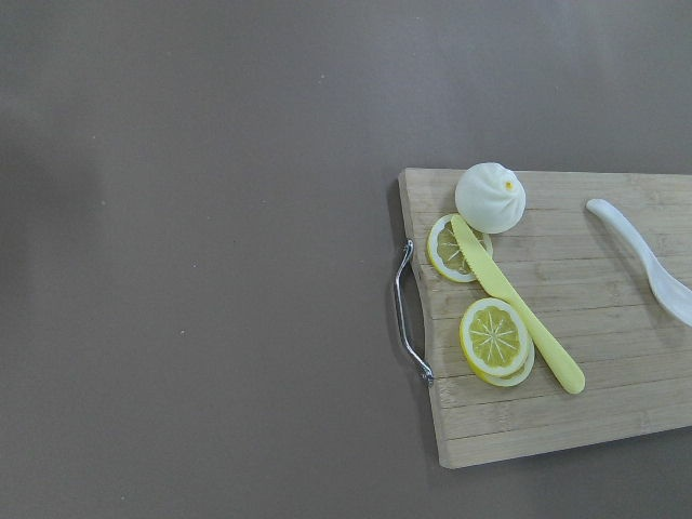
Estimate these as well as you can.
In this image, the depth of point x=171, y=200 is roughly 0.370 m.
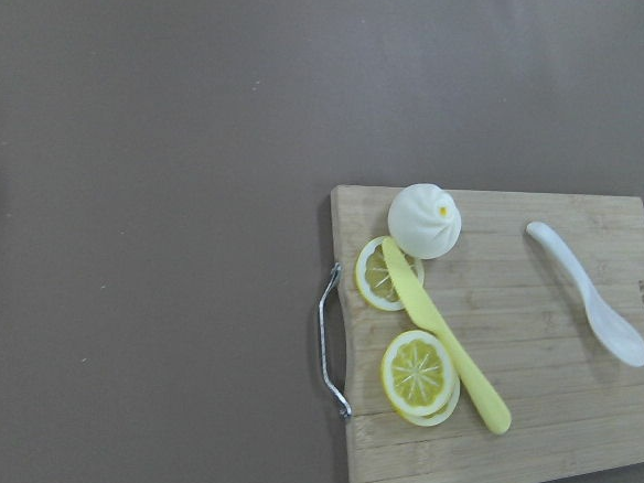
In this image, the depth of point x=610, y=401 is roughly 0.443 m.
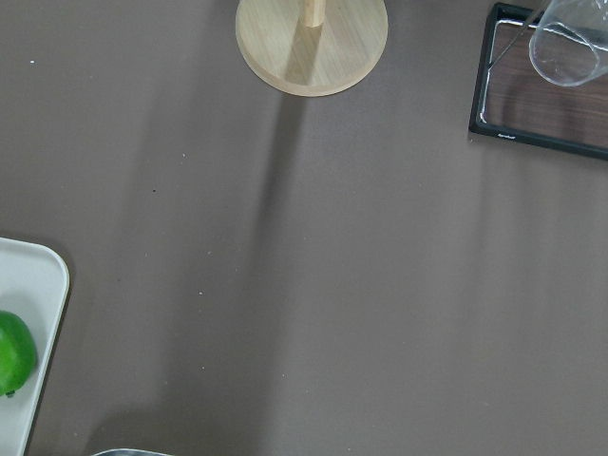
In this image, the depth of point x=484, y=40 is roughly 0.433 m.
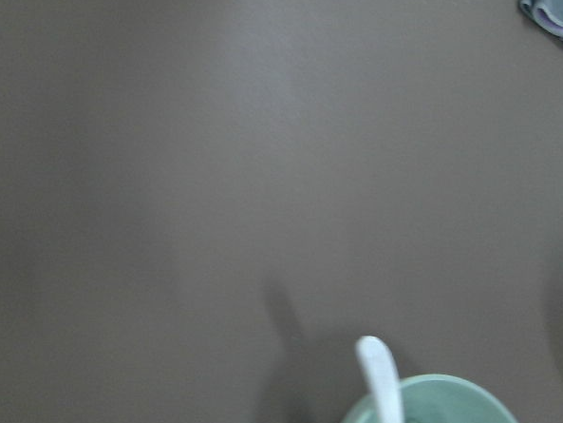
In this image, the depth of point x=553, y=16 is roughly 0.428 m.
